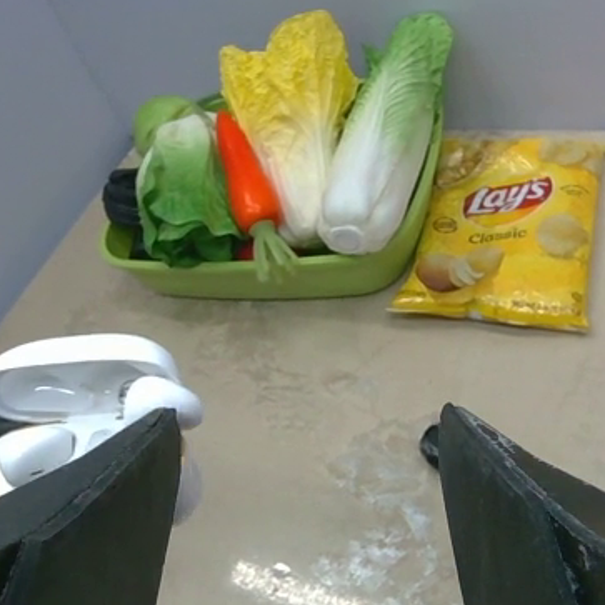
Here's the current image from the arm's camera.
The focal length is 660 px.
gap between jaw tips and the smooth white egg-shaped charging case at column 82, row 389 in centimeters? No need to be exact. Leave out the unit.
6
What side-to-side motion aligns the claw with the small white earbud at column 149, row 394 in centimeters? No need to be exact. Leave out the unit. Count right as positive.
-4
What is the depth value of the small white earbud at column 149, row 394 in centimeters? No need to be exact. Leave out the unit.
15
